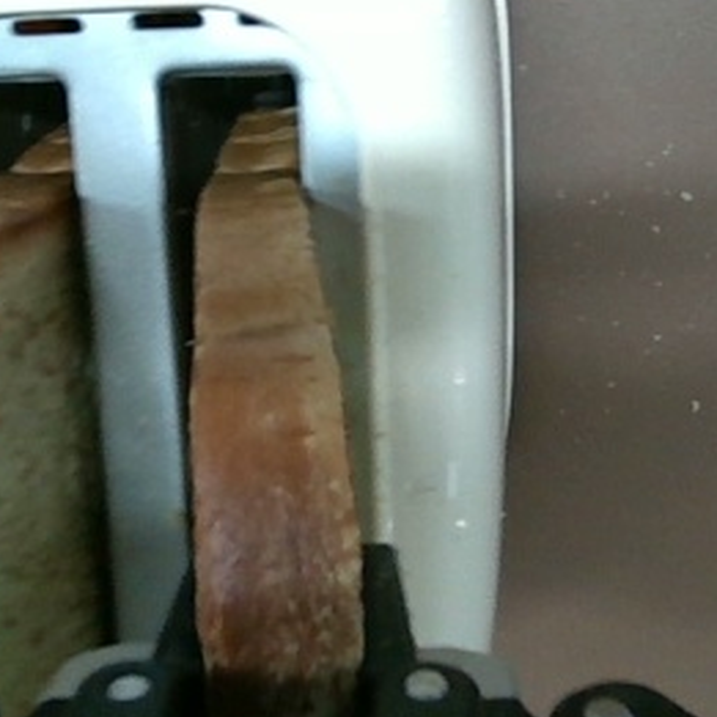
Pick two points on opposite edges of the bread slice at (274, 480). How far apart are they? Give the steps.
Real size ≈ 1.8 cm
Edges: (194, 484), (350, 478)
Apparent size = √((350 - 194)² + (484 - 478)²) = 156 px
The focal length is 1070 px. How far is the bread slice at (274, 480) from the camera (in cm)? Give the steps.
Distance from the camera = focal length · real size / apparent size = 1070 · 1.8 / 156 = 12.3 cm
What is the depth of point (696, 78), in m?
0.328
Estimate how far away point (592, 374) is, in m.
0.348
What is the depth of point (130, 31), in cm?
18.8
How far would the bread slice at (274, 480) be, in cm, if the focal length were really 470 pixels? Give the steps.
Distance from the camera = focal length · real size / apparent size = 470 · 1.8 / 156 = 5.4 cm
